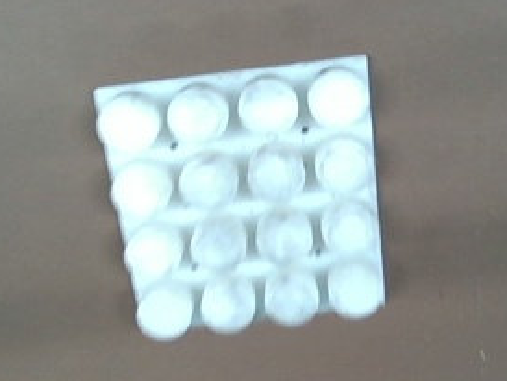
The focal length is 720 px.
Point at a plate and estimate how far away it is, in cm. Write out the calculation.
Pixel: (241, 202)
Edge pixels: (118, 216), (377, 184)
Size in the image = √((377 − 118)² + (216 − 184)²) = 261 px
Actual size ≈ 12.8 cm
Distance from the camera = focal length × actual size / size in the image = 720 × 12.8 / 261 = 35.3 cm
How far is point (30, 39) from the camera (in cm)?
33.0
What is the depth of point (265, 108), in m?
0.323
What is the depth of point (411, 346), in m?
0.388
